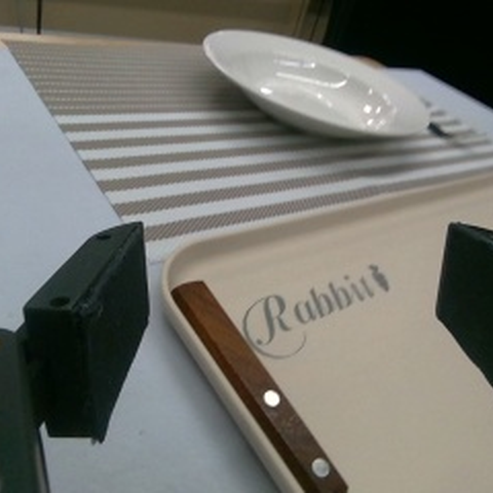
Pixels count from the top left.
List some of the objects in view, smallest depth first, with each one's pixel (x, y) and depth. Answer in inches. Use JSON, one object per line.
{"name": "brown wooden knife handle", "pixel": [253, 383], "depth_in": 6.3}
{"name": "white plate", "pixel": [311, 87], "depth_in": 18.2}

